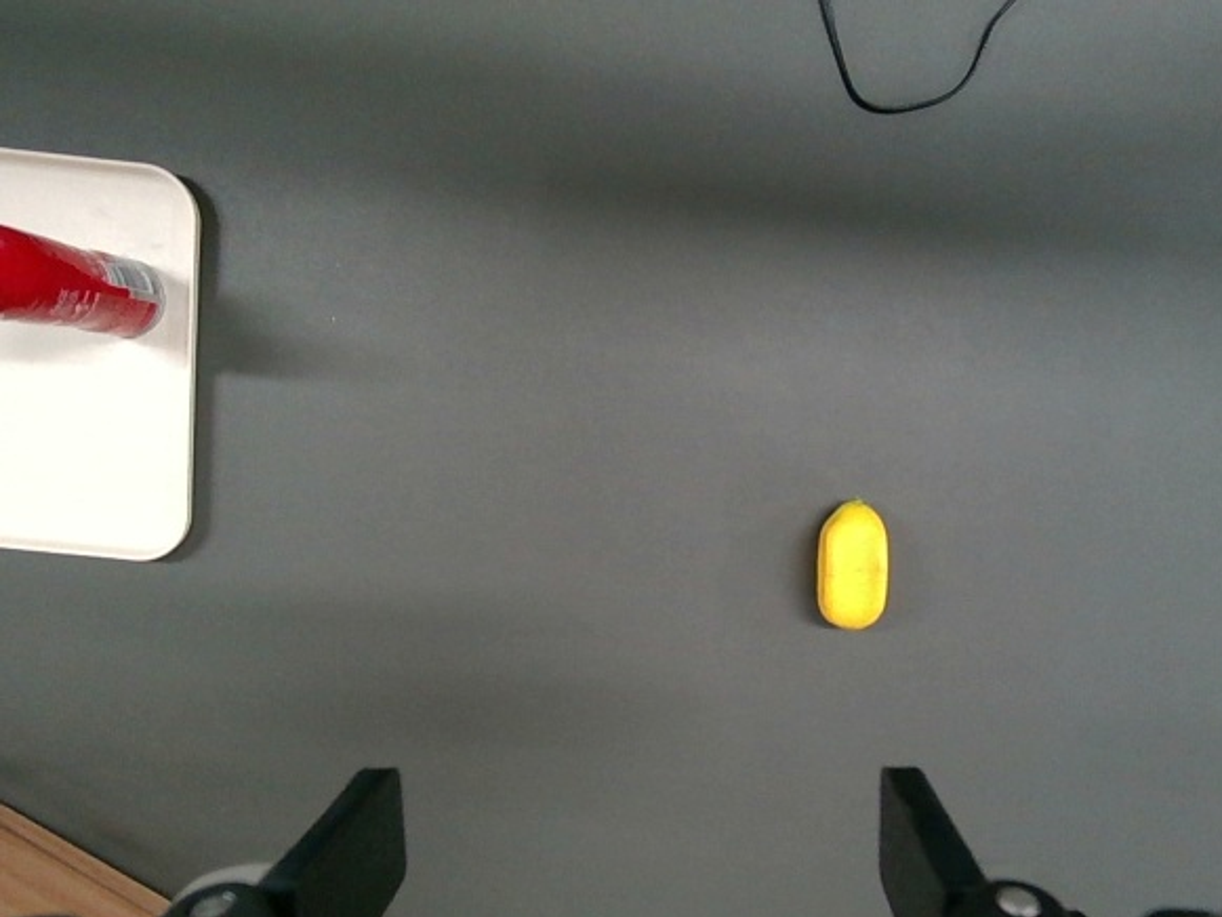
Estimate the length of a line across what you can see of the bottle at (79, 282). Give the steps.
Actual span ≈ 4.5 cm
Endpoints: (73, 325), (84, 250)
Apparent span = √((84 − 73)² + (325 − 250)²) = 76 px
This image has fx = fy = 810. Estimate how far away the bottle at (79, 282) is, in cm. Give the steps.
Distance from the camera = focal length × actual span / apparent span = 810 × 4.5 / 76 = 48.0 cm
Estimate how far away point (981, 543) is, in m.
0.580
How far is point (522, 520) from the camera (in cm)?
57.0
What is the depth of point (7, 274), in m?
0.425
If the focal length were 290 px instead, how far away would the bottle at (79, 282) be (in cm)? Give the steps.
Distance from the camera = focal length × actual span / apparent span = 290 × 4.5 / 76 = 17.2 cm
